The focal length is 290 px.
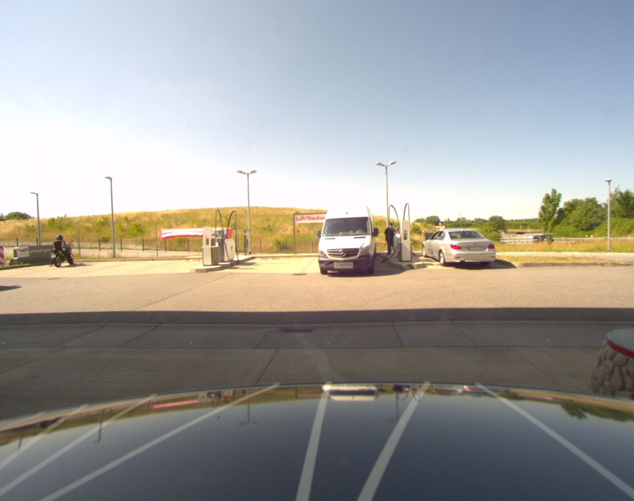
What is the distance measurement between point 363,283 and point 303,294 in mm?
2190

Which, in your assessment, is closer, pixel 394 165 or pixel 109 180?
pixel 394 165

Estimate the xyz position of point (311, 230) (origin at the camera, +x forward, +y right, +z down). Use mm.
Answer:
(41766, -633, -2987)

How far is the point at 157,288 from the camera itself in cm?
961

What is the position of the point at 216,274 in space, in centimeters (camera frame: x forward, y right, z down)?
(1194, -394, 95)

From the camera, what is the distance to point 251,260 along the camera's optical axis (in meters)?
16.2

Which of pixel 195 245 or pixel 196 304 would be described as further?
pixel 195 245

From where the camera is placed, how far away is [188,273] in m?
12.4

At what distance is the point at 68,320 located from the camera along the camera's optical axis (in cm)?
636

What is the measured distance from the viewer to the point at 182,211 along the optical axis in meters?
53.5

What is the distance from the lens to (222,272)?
12.4 metres

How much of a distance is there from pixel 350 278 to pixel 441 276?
3061 mm

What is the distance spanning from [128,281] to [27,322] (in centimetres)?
507

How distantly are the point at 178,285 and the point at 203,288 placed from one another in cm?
126

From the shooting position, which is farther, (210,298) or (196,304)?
(210,298)

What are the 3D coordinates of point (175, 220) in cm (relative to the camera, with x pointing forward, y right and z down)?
(4820, -2268, -494)

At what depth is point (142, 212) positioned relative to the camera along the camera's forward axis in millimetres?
55503

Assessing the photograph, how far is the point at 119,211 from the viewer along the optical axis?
54.5 metres

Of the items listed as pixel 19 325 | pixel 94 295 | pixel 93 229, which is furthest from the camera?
pixel 93 229

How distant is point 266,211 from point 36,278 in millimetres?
41966

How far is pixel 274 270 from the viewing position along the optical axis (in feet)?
41.8

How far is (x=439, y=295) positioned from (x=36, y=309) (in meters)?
9.85

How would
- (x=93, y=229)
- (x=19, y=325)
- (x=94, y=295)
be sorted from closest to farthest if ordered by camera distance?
(x=19, y=325), (x=94, y=295), (x=93, y=229)
